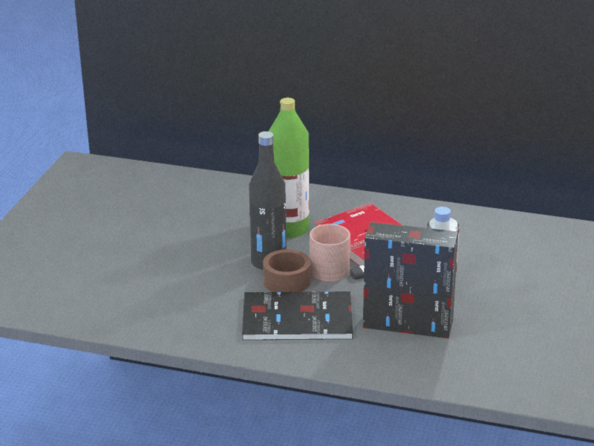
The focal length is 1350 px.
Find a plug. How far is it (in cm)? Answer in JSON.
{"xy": [357, 272], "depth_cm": 281.8}
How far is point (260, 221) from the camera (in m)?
2.803
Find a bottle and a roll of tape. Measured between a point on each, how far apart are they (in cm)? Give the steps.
Bottle: at (266, 204), depth ≈ 278.0 cm
Roll of tape: at (284, 264), depth ≈ 284.6 cm
Difference in the image plane ≈ 12.9 cm
Depth difference = 284.6 − 278.0 = 6.6 cm
Total distance = √(difference in the image plane² + depth difference²) = √(12.9² + 6.6²) = 14.5 cm
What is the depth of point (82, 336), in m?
2.662
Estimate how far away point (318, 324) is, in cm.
266.6
